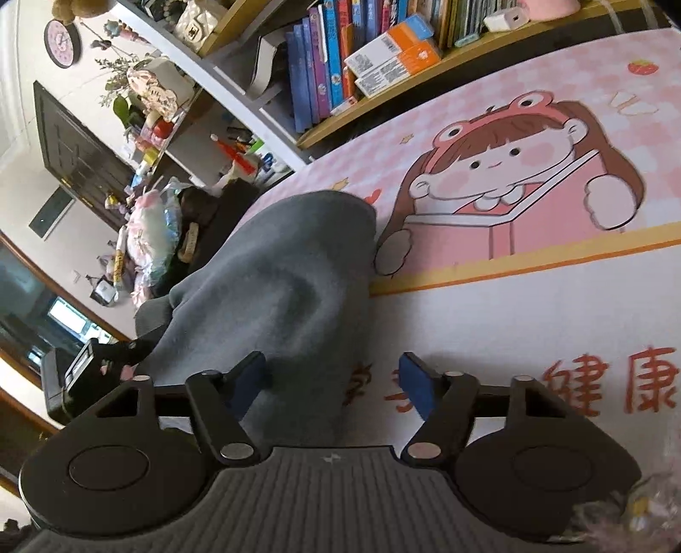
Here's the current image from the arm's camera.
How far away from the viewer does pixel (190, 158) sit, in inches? 33 in
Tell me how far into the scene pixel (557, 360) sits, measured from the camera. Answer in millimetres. 102 mm
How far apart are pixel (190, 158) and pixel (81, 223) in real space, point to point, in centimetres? 202 cm
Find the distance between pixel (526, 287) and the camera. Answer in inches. 5 in
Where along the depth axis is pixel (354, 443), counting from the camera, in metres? 0.15 m
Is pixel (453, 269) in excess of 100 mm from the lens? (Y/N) Y
